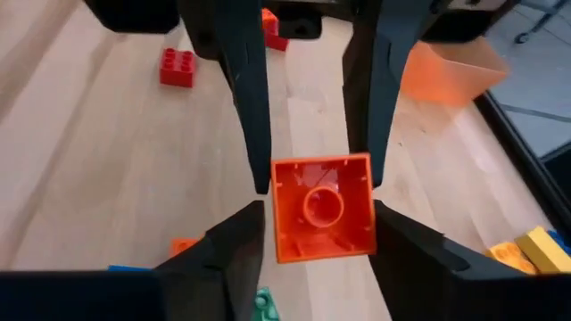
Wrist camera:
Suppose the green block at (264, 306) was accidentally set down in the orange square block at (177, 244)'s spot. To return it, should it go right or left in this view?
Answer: right
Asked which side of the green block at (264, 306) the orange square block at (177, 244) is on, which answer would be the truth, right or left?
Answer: left
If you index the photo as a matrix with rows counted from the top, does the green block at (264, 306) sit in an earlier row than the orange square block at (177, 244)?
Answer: no
